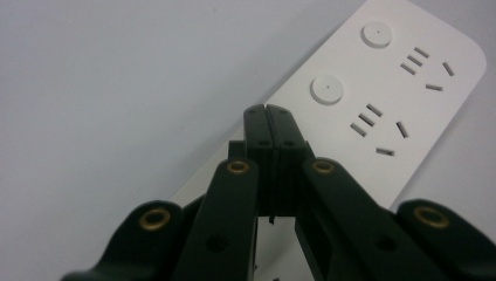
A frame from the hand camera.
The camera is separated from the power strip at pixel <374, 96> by 117 mm.
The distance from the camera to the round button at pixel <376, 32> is 126 mm.
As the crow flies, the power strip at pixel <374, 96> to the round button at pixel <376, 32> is 35 mm.
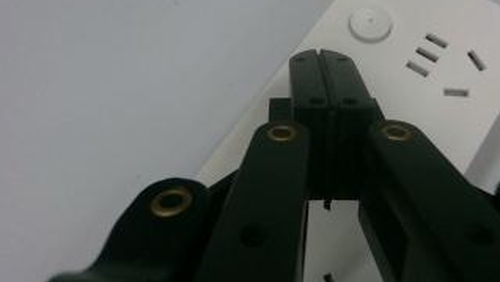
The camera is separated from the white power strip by 118 mm.
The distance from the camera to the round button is 122 mm.
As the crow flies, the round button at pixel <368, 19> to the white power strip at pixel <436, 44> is 25 mm.
